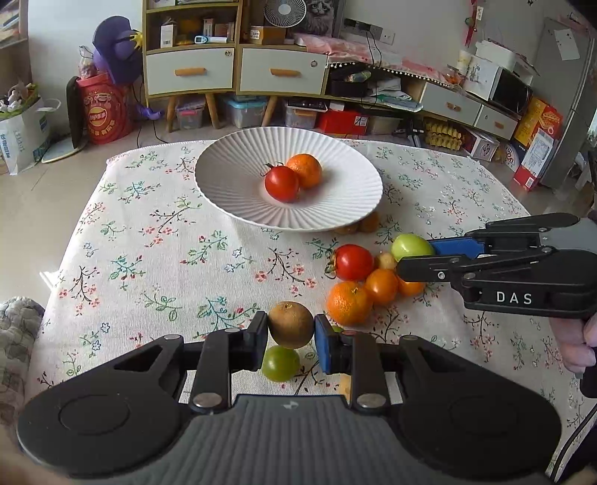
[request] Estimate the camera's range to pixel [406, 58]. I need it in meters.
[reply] 1.049
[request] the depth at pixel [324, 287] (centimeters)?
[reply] 24.6
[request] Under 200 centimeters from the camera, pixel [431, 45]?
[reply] Yes.
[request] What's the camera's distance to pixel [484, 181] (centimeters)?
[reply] 46.1
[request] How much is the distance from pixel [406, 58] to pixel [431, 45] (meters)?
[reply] 0.337
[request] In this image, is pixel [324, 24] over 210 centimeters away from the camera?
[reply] No.
